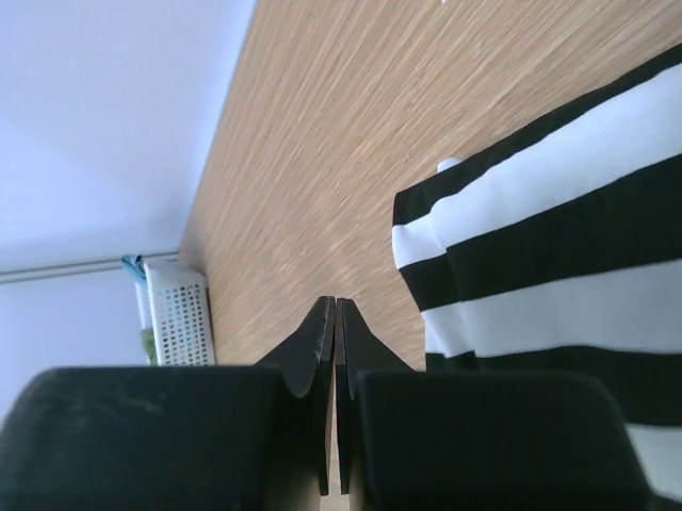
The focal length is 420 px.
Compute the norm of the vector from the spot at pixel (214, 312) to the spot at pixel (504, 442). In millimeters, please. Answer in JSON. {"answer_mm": 774}
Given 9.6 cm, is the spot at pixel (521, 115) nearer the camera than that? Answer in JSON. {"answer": false}
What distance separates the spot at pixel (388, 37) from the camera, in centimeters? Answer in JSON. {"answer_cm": 26.7}
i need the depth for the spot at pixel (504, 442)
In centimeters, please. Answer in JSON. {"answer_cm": 3.1}
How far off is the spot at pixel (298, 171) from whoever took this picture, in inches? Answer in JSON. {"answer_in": 15.8}
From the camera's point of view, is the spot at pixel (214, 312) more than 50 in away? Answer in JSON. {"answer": false}
